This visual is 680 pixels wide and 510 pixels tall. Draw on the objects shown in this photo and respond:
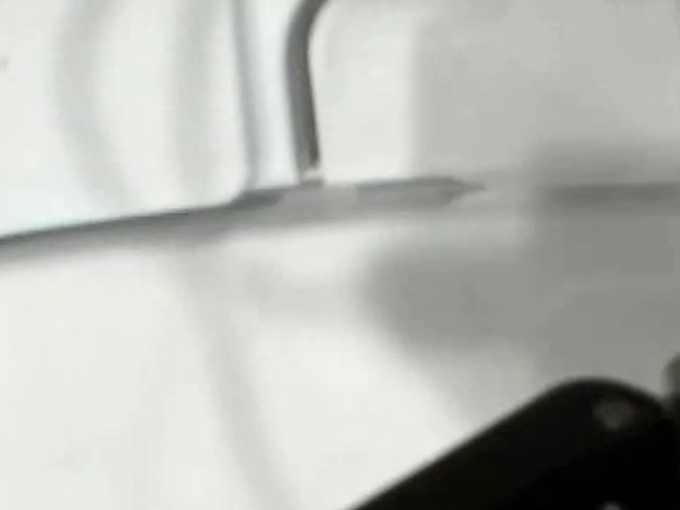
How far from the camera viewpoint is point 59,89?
19.4 cm

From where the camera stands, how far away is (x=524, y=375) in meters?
0.193

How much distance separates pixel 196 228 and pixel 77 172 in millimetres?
19

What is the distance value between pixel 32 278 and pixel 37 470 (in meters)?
0.032

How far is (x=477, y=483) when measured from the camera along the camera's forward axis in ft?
0.360

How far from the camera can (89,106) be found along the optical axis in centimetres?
19.4

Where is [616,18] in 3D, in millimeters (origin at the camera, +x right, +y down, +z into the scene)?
(40, -34, 179)

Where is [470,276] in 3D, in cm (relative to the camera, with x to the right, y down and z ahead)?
(2.0, 0.3, 19.0)

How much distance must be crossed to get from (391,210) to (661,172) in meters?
0.040

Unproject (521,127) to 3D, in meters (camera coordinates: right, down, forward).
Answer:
(0.026, -0.019, 0.184)

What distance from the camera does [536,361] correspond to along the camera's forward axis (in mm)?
192

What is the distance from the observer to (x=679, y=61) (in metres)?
0.178

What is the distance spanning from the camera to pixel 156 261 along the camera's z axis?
196 millimetres

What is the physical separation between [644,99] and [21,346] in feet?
0.331

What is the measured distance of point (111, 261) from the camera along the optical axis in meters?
0.198

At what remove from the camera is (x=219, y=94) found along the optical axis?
190mm

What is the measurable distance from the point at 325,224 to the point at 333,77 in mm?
22

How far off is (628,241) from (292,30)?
58 mm
